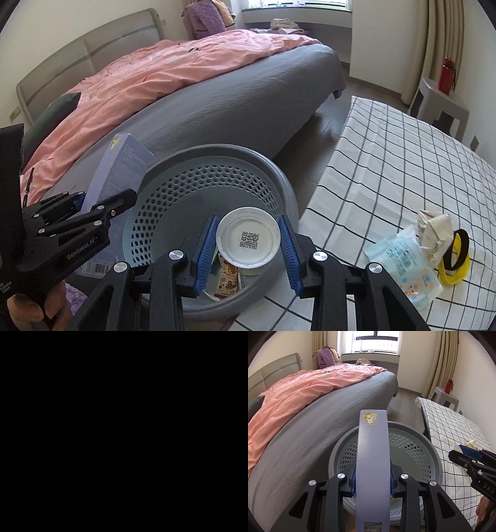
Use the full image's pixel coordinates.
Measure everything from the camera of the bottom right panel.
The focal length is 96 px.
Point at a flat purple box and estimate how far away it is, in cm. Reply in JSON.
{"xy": [372, 454], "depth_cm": 8.7}
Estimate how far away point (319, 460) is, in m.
0.196
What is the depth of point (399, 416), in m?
1.145
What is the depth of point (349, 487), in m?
0.068
